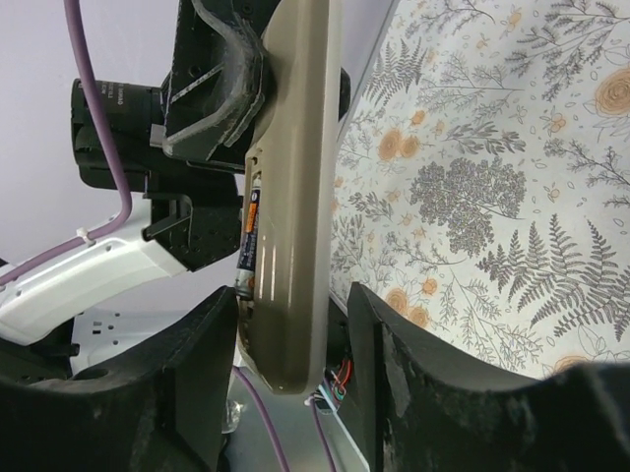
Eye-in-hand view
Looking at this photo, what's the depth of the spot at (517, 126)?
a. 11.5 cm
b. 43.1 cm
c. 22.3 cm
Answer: b
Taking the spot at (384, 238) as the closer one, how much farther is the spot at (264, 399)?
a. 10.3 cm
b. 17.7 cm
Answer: b
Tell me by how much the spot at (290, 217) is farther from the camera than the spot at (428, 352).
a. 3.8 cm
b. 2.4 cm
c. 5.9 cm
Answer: a
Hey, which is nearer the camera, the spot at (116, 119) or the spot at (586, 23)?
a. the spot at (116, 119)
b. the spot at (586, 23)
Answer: a
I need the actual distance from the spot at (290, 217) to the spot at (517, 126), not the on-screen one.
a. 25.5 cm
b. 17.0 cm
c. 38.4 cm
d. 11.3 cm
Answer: c
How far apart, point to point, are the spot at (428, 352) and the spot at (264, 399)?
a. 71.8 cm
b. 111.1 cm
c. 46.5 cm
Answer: a
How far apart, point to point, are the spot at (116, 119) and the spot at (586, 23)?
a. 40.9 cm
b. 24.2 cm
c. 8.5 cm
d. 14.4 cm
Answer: a
